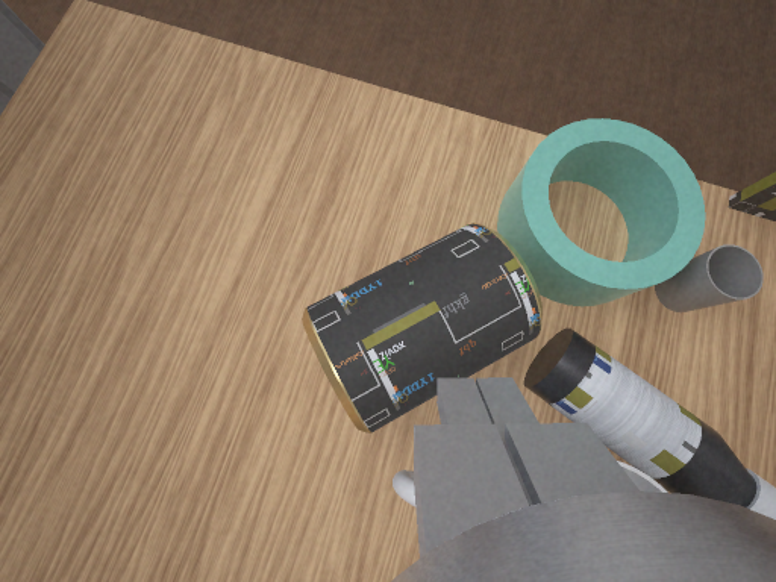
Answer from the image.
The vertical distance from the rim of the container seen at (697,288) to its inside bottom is 0.042m.
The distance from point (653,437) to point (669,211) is 0.131m.
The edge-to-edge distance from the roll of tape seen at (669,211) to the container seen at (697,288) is 0.009m.
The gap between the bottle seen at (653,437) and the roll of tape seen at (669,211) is 0.021m.
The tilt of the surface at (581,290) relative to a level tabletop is 90°.
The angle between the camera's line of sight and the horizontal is 76°.
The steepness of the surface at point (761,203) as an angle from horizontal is 90°.
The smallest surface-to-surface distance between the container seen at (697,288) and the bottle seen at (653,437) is 0.061m.
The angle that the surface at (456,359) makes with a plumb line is 45°.
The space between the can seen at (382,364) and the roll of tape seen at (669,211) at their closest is 0.024m.
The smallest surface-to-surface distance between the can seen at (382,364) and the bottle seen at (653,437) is 0.016m.
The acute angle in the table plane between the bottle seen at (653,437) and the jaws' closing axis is 38°.
